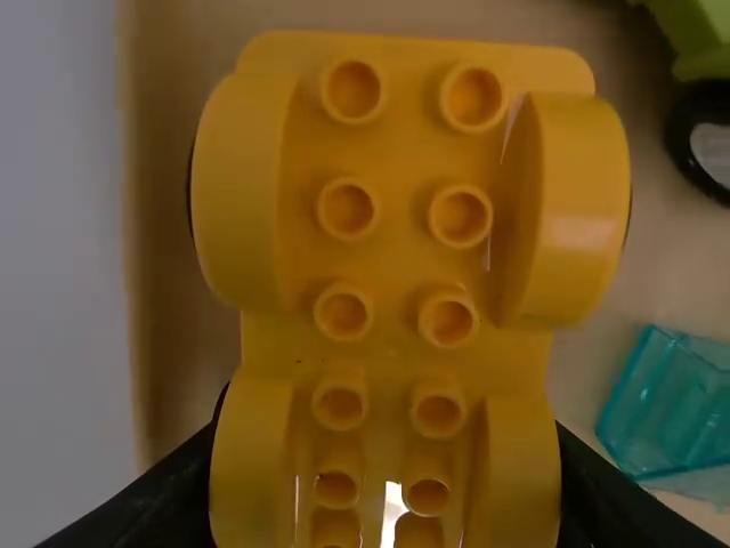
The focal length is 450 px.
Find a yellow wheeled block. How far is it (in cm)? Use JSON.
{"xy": [412, 202], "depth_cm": 6.6}
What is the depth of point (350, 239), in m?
0.064
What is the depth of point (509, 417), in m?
0.073
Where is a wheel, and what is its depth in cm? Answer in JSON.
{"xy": [698, 122], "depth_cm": 7.2}
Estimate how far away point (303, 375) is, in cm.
7.5
